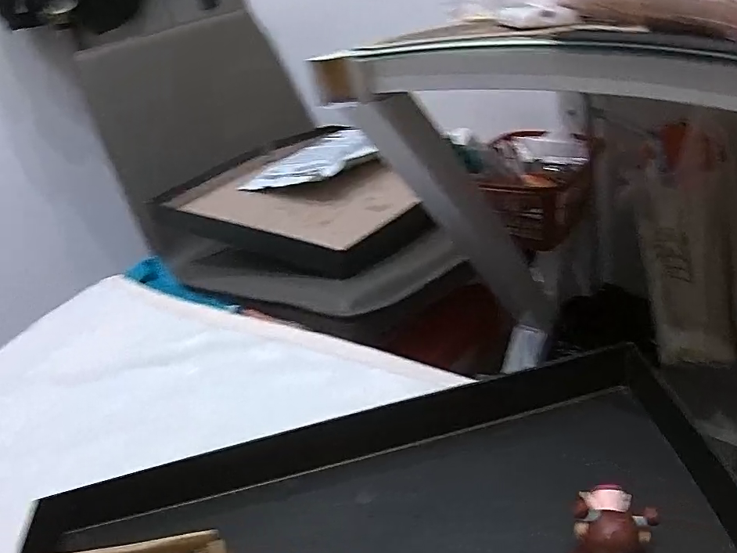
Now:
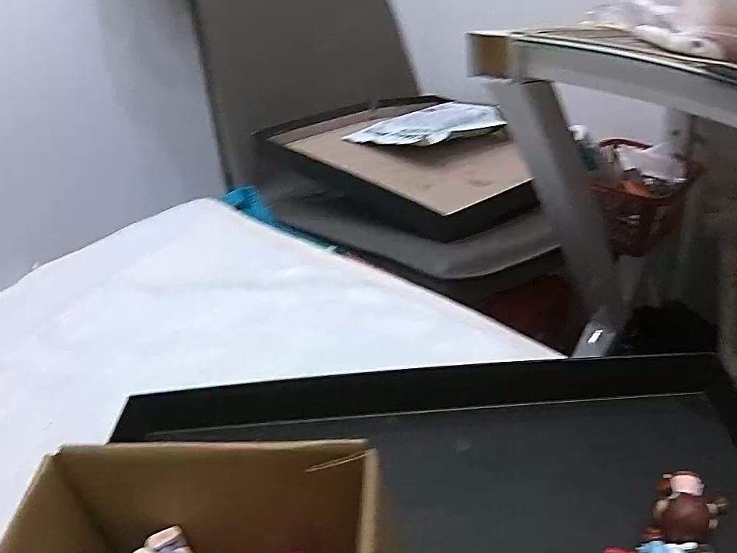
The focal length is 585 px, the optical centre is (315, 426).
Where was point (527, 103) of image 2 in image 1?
[387, 120]
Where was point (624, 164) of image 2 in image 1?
[524, 156]
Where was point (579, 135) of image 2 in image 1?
[459, 139]
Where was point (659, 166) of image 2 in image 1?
[560, 150]
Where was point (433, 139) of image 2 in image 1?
[327, 172]
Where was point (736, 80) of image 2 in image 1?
[591, 41]
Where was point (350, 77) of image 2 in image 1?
[241, 125]
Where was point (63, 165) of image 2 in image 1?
out of view
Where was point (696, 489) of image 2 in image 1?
[620, 502]
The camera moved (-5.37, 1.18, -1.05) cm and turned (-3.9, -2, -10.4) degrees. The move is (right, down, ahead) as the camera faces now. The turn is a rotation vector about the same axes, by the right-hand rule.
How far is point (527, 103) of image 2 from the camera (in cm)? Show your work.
Match in image 1: (387, 120)
Lens distortion: too large to triangulate
Estimated depth ≈ 37.1 cm
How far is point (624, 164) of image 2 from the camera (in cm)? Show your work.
Match in image 1: (524, 156)
Lens distortion: too large to triangulate
Estimated depth ≈ 61.9 cm
